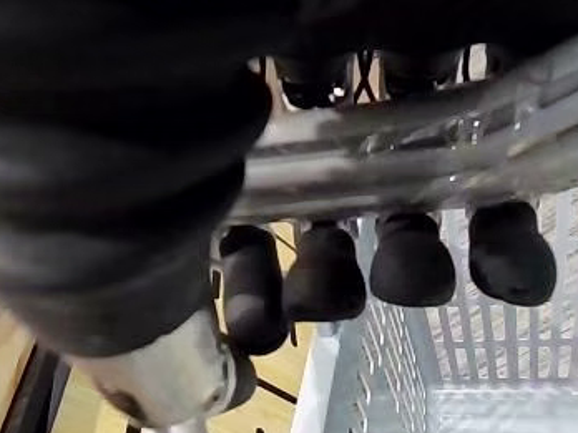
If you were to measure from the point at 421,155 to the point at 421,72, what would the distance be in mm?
15

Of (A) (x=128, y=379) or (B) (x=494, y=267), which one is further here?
(B) (x=494, y=267)

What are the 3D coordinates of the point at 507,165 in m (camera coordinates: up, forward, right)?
(0.010, 0.093, 0.041)

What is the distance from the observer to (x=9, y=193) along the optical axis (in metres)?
0.051

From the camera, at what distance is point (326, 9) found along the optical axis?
0.208ft

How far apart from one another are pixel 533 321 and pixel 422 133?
0.267m

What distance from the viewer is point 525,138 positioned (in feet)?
0.295

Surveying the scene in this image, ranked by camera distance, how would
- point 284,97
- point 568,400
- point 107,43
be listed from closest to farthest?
point 107,43 → point 284,97 → point 568,400

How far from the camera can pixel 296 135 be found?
0.336 ft

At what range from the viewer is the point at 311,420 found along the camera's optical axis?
0.187 meters

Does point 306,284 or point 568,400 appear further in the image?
point 568,400

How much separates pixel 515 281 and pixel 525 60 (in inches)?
1.90

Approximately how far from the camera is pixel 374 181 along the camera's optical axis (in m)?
0.101

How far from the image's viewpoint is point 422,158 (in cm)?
9.7

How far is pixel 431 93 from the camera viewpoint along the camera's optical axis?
0.095 metres

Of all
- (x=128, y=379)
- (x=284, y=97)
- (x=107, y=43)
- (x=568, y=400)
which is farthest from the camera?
(x=568, y=400)

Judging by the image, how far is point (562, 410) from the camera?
1.042 feet

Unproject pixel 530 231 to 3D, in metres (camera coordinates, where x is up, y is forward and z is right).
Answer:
(-0.003, 0.114, 0.056)

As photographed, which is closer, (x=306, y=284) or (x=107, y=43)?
(x=107, y=43)

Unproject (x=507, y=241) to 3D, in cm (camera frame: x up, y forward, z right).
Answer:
(-0.6, 11.3, 5.0)

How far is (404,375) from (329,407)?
124mm

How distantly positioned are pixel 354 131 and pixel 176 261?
49 millimetres

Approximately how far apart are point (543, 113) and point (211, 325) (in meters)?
0.068
